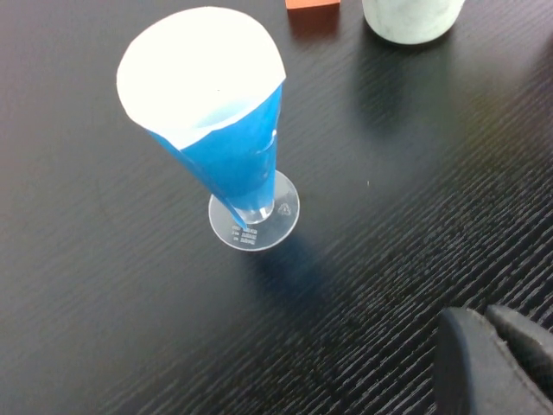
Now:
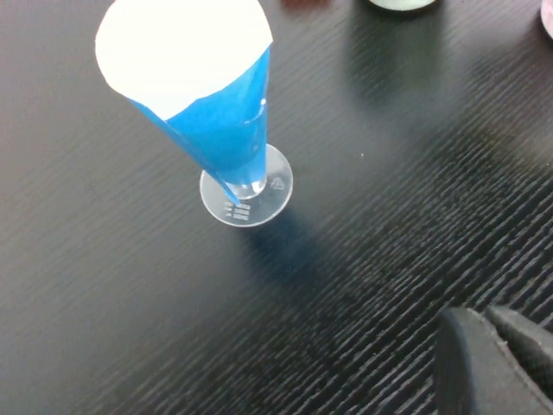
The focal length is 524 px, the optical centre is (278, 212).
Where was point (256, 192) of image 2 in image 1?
[263, 217]
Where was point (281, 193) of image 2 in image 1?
[288, 218]
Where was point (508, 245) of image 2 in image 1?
[511, 274]
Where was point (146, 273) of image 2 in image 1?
[153, 294]
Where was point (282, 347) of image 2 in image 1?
[285, 371]
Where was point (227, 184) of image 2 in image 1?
[236, 209]
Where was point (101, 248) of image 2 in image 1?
[110, 269]
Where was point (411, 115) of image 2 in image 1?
[417, 145]
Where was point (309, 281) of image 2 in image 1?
[314, 306]
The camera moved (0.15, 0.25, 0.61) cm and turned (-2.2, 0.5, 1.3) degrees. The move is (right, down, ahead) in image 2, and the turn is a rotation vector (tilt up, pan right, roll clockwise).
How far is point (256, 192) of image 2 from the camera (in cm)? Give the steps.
In image 1: (263, 217)
Lens distortion: small
With the camera's turn undone = (263, 217) rotated by (2.2, -0.5, -1.3) degrees = (258, 197)
Shift in y = 197 - 192 = 5 px, too small to triangulate
Depth by eye ≈ 29.4 cm
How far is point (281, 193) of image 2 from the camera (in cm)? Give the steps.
In image 1: (288, 218)
Lens distortion: small
With the camera's turn undone = (288, 218) rotated by (2.2, -0.5, -1.3) degrees = (283, 198)
Shift in y = 198 - 193 = 5 px, too small to triangulate
Depth by eye ≈ 30.2 cm
